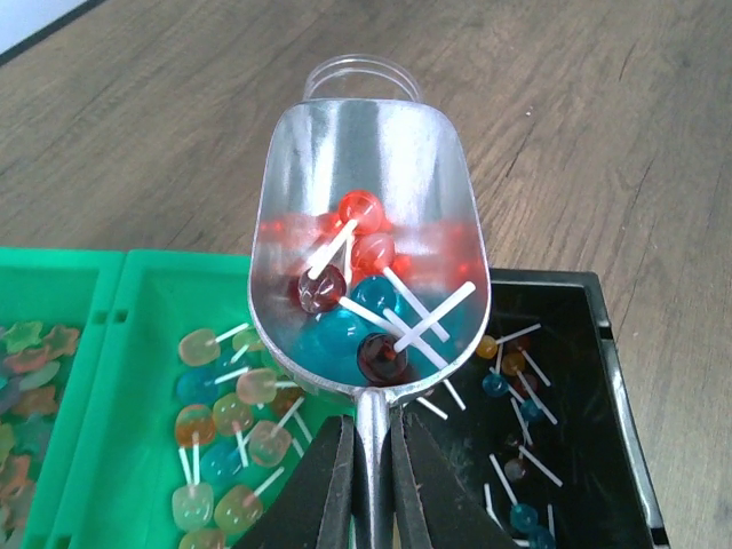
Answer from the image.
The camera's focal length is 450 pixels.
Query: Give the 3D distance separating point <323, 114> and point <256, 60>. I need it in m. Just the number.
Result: 0.303
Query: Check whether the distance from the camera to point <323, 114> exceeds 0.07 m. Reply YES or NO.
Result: YES
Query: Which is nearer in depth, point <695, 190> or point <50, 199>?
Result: point <50, 199>
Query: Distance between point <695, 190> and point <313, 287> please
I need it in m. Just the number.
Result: 0.408
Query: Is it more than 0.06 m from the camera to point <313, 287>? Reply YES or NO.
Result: YES
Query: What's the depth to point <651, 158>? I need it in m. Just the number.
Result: 0.396
